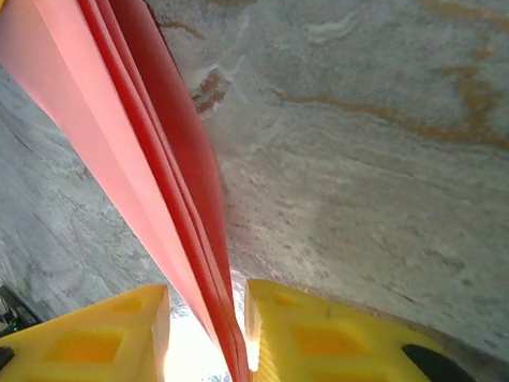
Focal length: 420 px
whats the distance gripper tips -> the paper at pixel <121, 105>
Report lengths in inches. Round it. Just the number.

2

